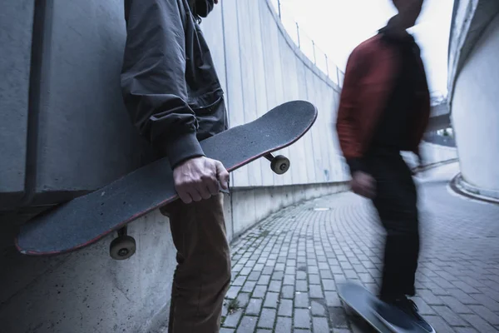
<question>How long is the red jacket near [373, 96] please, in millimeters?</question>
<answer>Around 808 mm, longest side.</answer>
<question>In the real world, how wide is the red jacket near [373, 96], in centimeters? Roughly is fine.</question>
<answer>Just about 52 cm.</answer>
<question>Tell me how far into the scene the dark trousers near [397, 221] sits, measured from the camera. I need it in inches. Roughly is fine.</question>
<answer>Approximately 61 in.</answer>
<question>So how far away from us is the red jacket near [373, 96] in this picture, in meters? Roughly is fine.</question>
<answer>Around 1.60 m.</answer>
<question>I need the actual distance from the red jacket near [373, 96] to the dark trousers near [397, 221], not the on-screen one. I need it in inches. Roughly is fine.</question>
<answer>The distance is about 28 in.</answer>
